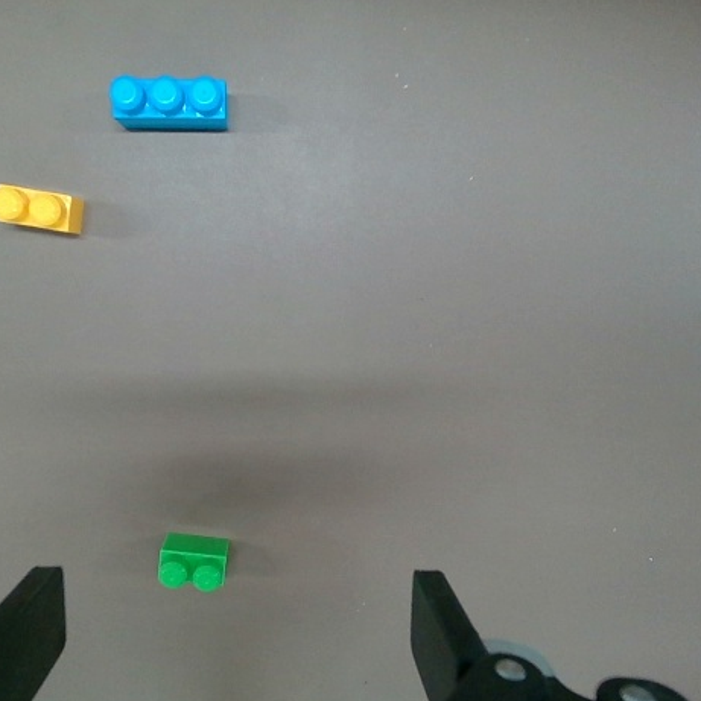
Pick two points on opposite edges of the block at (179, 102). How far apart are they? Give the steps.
Real size ≈ 9.2 cm
Opposite edges: (111, 102), (225, 102)
Apparent size = 225 − 111 = 114 px
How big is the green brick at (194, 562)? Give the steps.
Real size ≈ 6.2 cm
Opposite edges: (161, 559), (226, 565)
Apparent size = √((226 − 161)² + (565 − 559)²) = 65 px
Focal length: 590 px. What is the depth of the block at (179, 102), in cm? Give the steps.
Depth = focal length × real size ÷ apparent size = 590 × 9.2 ÷ 114 = 47.6 cm
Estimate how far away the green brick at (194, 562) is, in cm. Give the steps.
Depth = focal length × real size ÷ apparent size = 590 × 6.2 ÷ 65 = 56.3 cm
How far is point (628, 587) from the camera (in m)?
0.609
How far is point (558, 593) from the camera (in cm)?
60.8
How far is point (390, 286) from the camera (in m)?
0.552
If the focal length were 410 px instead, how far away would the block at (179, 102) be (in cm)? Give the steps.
Depth = focal length × real size ÷ apparent size = 410 × 9.2 ÷ 114 = 33.1 cm
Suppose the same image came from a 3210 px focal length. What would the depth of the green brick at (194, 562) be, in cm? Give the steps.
Depth = focal length × real size ÷ apparent size = 3210 × 6.2 ÷ 65 = 306.2 cm
